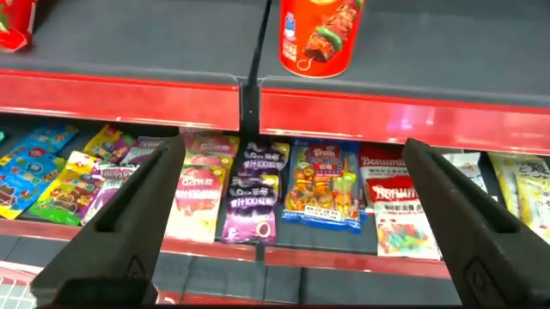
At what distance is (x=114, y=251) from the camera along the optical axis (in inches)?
2.81

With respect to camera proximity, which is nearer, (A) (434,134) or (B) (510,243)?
(B) (510,243)

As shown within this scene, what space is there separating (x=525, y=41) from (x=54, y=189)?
823mm

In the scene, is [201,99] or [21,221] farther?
[21,221]

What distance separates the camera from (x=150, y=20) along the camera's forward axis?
0.964 feet

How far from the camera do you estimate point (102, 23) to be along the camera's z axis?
28.8 cm

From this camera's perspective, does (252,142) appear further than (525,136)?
Yes

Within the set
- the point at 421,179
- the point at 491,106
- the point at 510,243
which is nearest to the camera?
the point at 510,243

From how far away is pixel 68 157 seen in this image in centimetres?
67.7

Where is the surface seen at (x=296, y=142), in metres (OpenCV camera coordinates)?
(0.052, -0.045, 0.660)

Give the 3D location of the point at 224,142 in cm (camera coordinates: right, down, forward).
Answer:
(-12.1, -4.8, 67.4)

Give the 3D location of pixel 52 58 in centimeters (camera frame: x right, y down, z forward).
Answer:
(-19.7, -9.2, 24.5)

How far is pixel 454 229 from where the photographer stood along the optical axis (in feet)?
0.305

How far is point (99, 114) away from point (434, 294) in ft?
3.417

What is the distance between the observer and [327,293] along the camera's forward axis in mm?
884

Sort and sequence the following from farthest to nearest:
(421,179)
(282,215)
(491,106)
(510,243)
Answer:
(282,215) > (491,106) > (421,179) > (510,243)

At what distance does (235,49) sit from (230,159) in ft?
1.325

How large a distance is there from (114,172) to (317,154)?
452 millimetres

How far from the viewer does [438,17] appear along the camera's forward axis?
0.976 ft

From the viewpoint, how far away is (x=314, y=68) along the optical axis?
0.227 m

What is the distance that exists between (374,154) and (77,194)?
2.228ft

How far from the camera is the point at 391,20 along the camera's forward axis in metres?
0.292

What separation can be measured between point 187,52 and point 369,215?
493 mm
